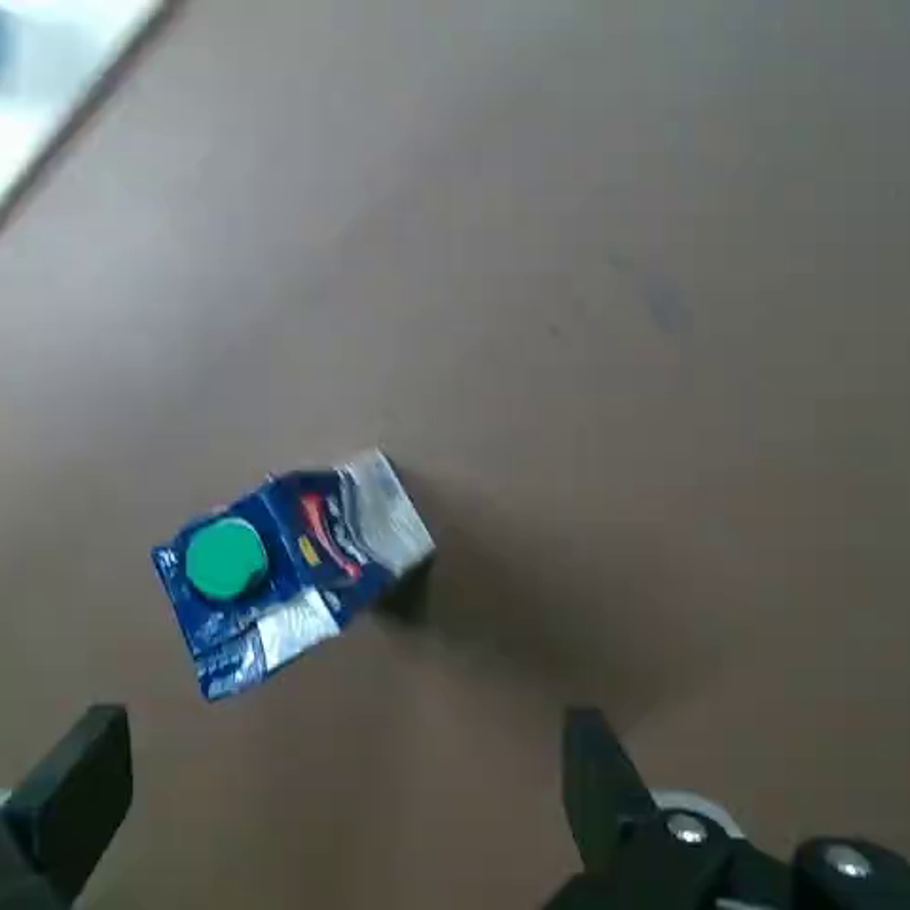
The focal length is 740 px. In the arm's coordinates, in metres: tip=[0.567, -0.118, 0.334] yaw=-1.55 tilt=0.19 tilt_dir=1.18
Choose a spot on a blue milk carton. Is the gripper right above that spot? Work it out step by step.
Blue milk carton: pixel (287, 569)
Where the gripper would land: (468, 519)
Offset right in the picture ≈ -0.062 m
Offset up in the picture ≈ 0.002 m
Picture right, in the arm's axes = (cos(yaw), sin(yaw)) = (cos(-1.55), sin(-1.55)) = (0.021, -1.000)
Picture up, in the arm's axes = (-sin(yaw), cos(yaw)) = (1.000, 0.021)
Move = offset right * picture right + offset up * picture up = -0.062 * (0.021, -1.000) + 0.002 * (1.000, 0.021) = (0.001, 0.062) m
New position = tip + move = (0.567, -0.118) + (0.001, 0.062) = (0.568, -0.056) m
Length of the move = sqrt(0.001^2 + 0.062^2) = 0.062 m
Lined up (within 0.02 m)? 0.062 >= 0.02, so no
